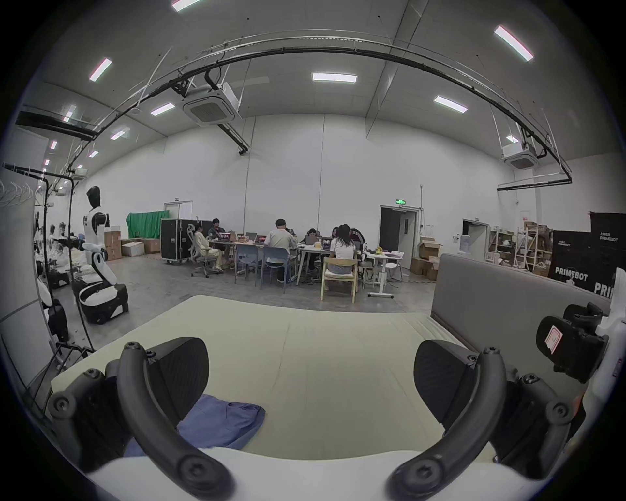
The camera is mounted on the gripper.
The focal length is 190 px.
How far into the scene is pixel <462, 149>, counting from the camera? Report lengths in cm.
532.4 cm
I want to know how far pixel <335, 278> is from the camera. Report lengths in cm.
290.1 cm
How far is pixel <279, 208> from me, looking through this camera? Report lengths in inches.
232.2 in
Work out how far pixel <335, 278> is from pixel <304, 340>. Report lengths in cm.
199.5 cm
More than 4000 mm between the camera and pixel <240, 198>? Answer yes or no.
yes
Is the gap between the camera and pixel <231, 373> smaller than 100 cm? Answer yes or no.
yes
